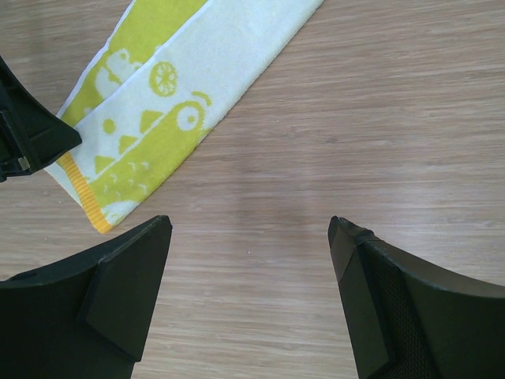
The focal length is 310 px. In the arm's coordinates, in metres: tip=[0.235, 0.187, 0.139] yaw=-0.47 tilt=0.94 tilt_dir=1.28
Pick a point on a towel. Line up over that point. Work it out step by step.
Towel: at (146, 122)
Where the gripper would land: (284, 216)
Offset right in the picture ≈ -0.133 m
Offset up in the picture ≈ 0.087 m
Picture right, in the arm's axes = (cos(yaw), sin(yaw)) = (cos(-0.47), sin(-0.47)) = (0.892, -0.453)
Picture up, in the arm's axes = (-sin(yaw), cos(yaw)) = (0.453, 0.892)
Move = offset right × picture right + offset up × picture up = -0.133 × (0.892, -0.453) + 0.087 × (0.453, 0.892) = (-0.079, 0.138) m
Target = tip + move = (0.235, 0.187) + (-0.079, 0.138) = (0.156, 0.325) m
Length of the move = √((-0.079)² + 0.138²) = 0.159 m
Lined up before the move (within 0.02 m)? 0.159 ≥ 0.02, so no
